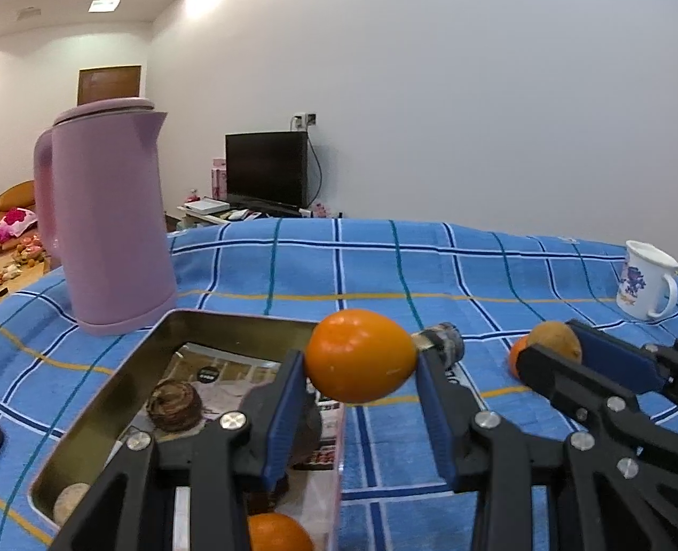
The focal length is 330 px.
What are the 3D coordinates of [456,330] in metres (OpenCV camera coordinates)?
(0.096, 0.045, 0.254)

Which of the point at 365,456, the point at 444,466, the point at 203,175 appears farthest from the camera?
the point at 203,175

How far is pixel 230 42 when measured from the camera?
79.19 inches

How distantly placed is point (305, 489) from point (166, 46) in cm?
421.0

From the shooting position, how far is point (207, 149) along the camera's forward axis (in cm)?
250.3

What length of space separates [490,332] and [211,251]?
0.350 meters

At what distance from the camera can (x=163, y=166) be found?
313.2 cm

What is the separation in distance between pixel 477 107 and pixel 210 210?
68.73 inches

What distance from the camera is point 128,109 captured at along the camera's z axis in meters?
0.229

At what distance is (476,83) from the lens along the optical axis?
3.842ft

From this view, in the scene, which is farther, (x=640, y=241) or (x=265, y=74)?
(x=265, y=74)

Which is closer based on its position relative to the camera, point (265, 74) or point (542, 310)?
point (542, 310)

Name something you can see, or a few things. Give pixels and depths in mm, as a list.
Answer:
- tin (103,392): 153 mm

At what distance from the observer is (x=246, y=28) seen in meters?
1.877

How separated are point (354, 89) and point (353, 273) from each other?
1524mm

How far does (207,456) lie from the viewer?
64 mm

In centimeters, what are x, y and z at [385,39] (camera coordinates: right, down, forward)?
(21.7, -121.2, 134.5)

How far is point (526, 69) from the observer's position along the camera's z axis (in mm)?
1011
